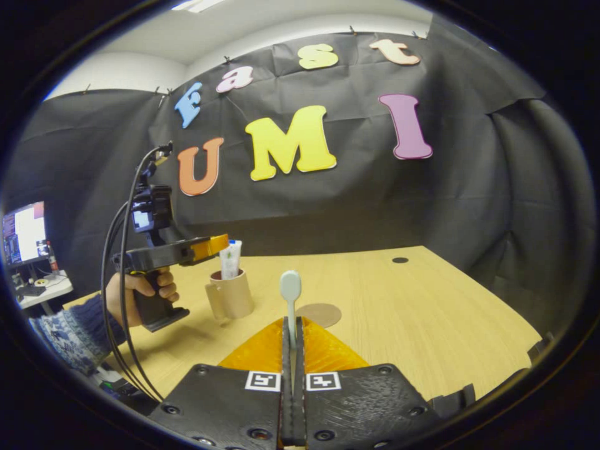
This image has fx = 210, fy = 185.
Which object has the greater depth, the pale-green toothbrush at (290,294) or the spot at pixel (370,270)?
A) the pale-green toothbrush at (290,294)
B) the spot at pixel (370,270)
B)
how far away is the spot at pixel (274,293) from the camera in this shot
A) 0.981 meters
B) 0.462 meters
B)
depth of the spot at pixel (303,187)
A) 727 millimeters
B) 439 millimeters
A)
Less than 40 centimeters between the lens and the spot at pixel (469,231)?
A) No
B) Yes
A)
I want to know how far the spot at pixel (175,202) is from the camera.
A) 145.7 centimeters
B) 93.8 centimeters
B)
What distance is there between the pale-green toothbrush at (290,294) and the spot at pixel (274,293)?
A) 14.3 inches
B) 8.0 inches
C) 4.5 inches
A)
